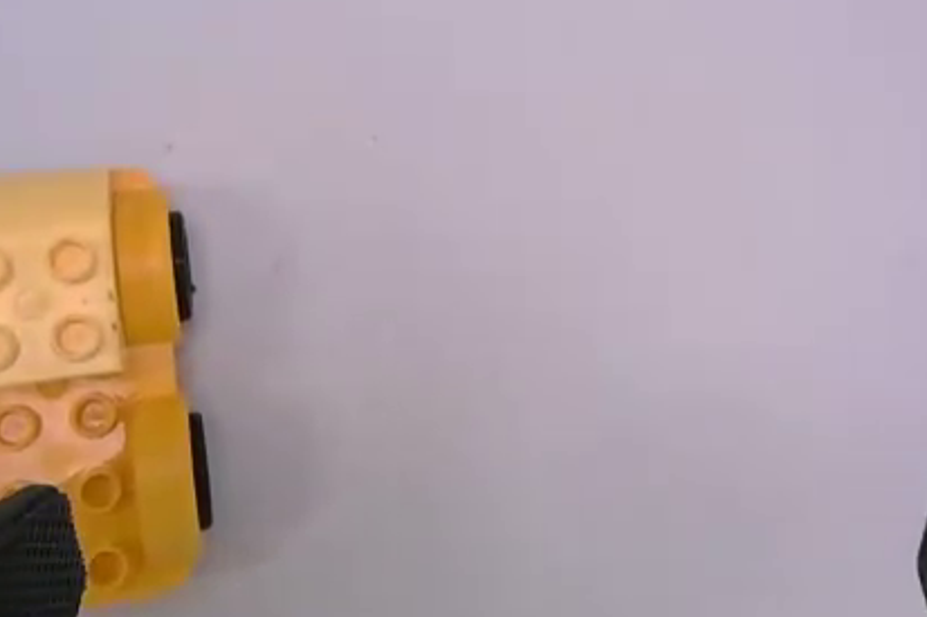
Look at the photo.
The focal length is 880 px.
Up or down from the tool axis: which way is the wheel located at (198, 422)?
down
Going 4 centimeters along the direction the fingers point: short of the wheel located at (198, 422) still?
yes
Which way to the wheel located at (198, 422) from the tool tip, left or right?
left
